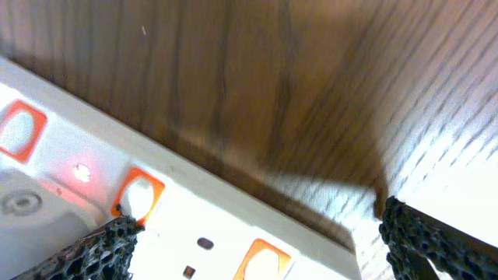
the narrow white power strip up/down offset (gripper frame):
22 mm up
the narrow white power strip left or right of hand:
left
the narrow white power strip forward separation from the gripper tips along the approach axis:
11 mm
